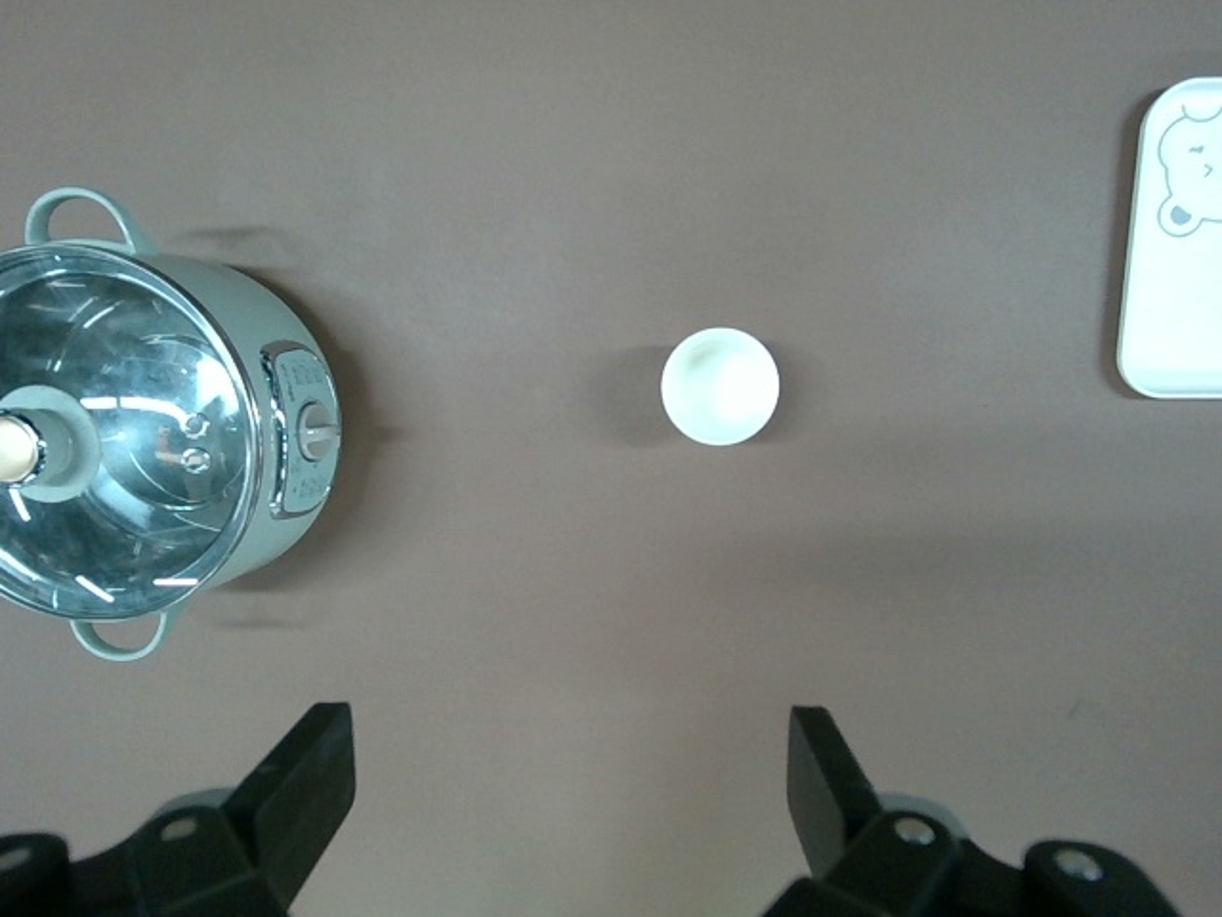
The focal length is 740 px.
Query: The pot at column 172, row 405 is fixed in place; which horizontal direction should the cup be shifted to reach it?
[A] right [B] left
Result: B
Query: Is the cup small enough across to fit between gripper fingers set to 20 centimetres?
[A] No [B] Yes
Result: B
